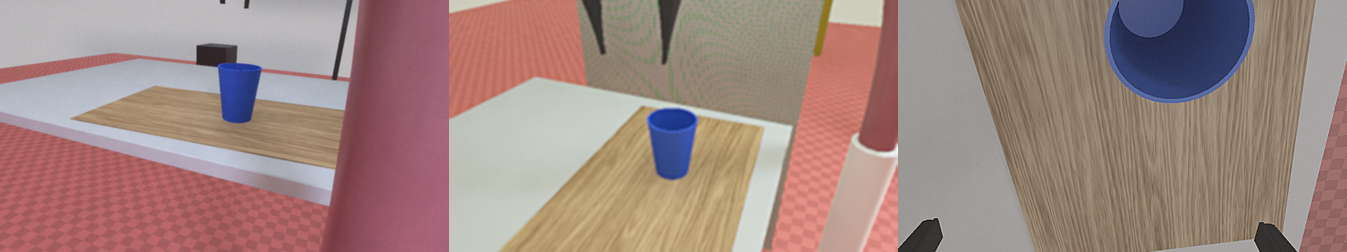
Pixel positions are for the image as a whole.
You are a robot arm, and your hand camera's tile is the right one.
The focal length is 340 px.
Approach-axis distance from fingertips to the cup, please. Answer in cm. Tell me briefly.
Approx. 19.6 centimetres.
wrist view, fingers at the cup, up or down? Tell me briefly.
Up, in the image.
What's the sideways correction so the jaws line up with the cup? Answer in cm. Tell me briefly.
6.4 centimetres right or so.
